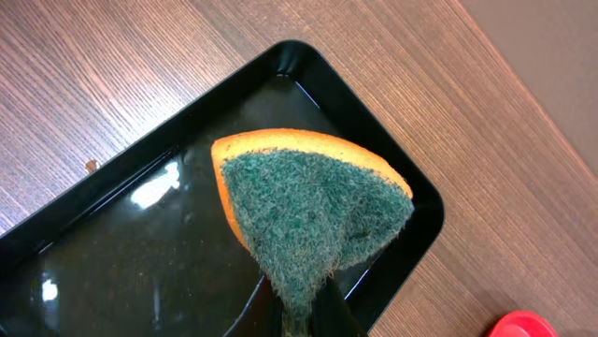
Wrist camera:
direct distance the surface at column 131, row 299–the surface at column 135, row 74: 15.7 cm
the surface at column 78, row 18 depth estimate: 22.0 cm
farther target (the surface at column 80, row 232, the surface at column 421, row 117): the surface at column 421, row 117
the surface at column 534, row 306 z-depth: 29.8 cm
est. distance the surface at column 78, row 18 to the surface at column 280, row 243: 25.0 cm
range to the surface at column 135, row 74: 22.4 cm
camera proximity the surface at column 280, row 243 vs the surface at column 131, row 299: the surface at column 280, row 243
